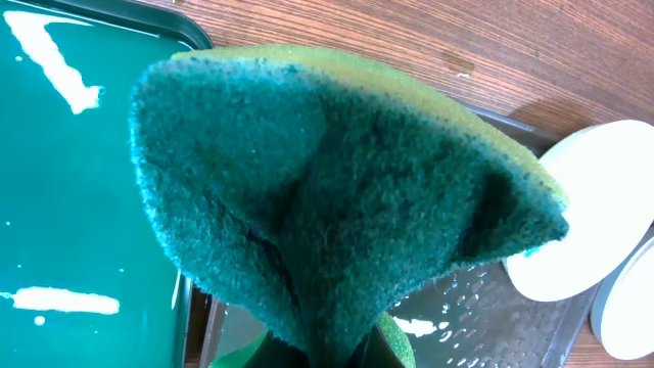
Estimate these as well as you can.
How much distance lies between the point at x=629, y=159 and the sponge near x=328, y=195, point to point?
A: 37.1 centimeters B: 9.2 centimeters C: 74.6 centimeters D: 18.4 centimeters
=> A
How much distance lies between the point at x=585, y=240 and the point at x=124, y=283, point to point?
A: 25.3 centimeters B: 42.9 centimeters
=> B
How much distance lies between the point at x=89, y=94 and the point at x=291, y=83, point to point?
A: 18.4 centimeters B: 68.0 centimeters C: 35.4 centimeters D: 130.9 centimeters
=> A
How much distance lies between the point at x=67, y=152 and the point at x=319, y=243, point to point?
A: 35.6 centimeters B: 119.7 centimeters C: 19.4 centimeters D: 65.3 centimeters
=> C
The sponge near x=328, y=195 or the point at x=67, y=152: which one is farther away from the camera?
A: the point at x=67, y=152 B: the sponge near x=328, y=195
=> A
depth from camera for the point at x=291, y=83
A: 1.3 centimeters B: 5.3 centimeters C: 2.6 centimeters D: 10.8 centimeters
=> B
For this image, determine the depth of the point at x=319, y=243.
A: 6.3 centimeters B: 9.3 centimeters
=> A
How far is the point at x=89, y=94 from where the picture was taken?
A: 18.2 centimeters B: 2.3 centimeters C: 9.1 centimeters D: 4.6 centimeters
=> A
